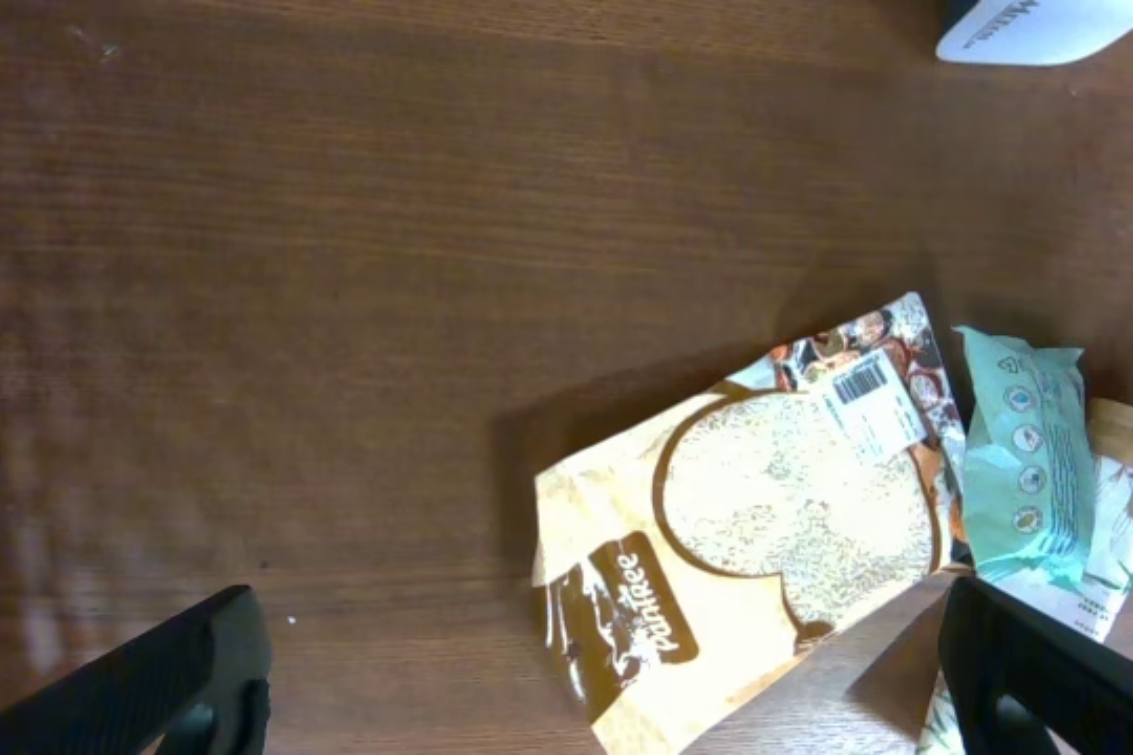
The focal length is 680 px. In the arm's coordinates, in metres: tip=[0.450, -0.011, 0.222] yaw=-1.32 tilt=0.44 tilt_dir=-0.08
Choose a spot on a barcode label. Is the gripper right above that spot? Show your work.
Barcode label: pixel (854, 384)
Where the gripper would land: (531, 431)
Offset right in the image: about 0.156 m
Offset up in the image: about 0.023 m
Image right, in the arm's axes = (cos(yaw), sin(yaw)) = (cos(-1.32), sin(-1.32)) = (0.248, -0.969)
Image up, in the arm's axes = (-sin(yaw), cos(yaw)) = (0.969, 0.248)
Move = offset right * image right + offset up * image up = 0.156 * (0.248, -0.969) + 0.023 * (0.969, 0.248) = (0.061, -0.145) m
New position = tip + move = (0.450, -0.011) + (0.061, -0.145) = (0.511, -0.156) m
Length of the move = sqrt(0.061^2 + (-0.145)^2) = 0.157 m
Lined up (within 0.02 m)? 0.157 >= 0.02, so no
